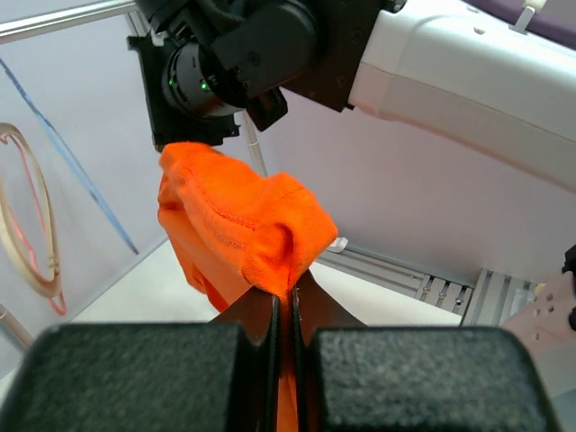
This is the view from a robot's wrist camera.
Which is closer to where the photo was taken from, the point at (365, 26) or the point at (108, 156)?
the point at (365, 26)

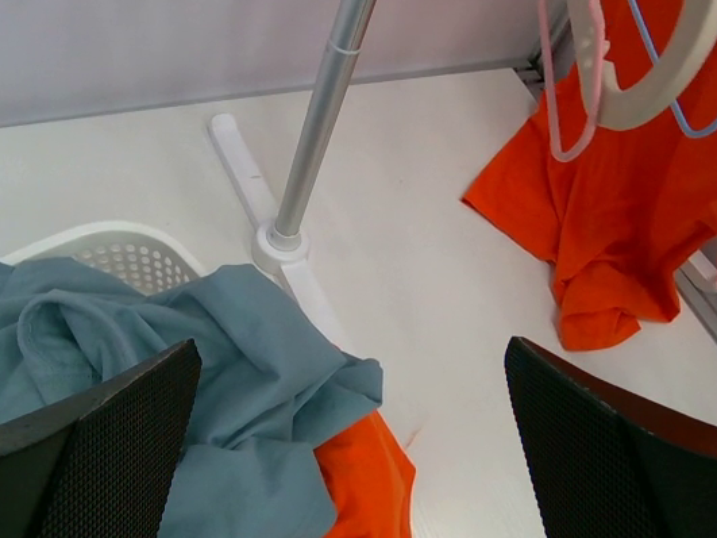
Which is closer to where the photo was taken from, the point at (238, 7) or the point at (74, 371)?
the point at (74, 371)

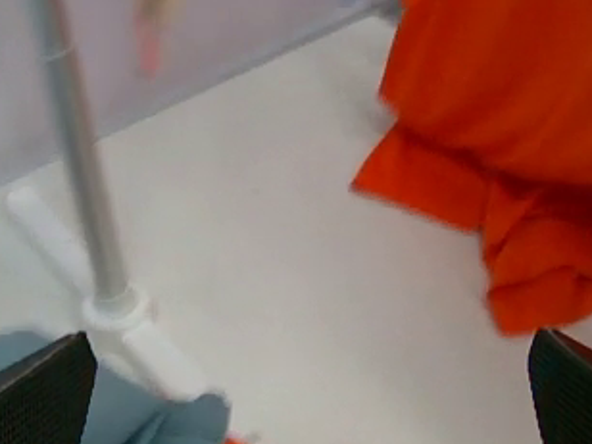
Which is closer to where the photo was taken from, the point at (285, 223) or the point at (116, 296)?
the point at (116, 296)

